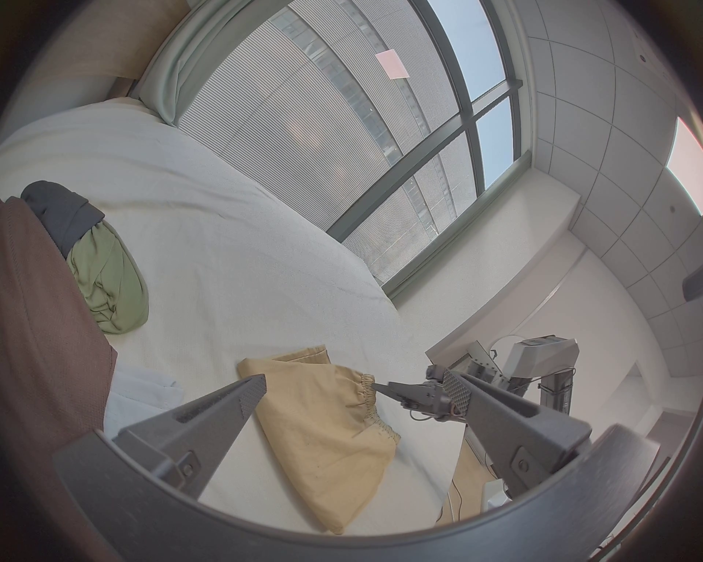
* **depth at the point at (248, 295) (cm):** 34.5
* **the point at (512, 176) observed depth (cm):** 166.9
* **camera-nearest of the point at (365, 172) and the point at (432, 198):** point at (365, 172)
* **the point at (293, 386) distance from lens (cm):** 25.2
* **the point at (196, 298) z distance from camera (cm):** 24.1
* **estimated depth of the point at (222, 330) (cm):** 24.7
